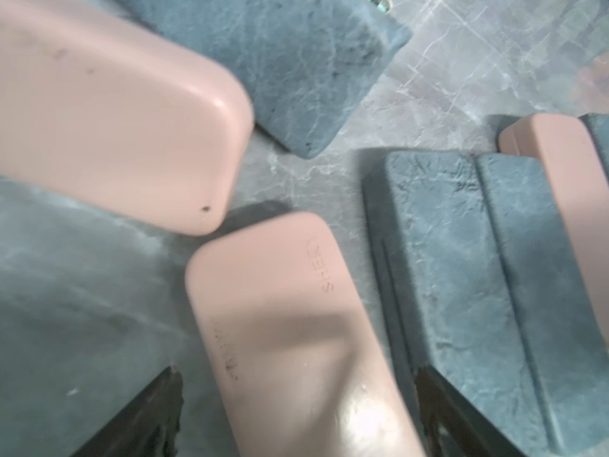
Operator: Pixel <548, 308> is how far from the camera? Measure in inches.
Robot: Its depth is about 6.3 inches.
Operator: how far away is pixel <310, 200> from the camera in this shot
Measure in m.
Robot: The camera is 0.161 metres from pixel <310, 200>.
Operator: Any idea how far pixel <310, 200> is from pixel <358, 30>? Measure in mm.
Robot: They're about 84 millimetres apart.
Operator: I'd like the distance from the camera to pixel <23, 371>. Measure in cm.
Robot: Around 10.7 centimetres.
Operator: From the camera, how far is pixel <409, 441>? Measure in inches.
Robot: About 4.2 inches from the camera.
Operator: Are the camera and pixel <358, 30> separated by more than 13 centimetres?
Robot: nope
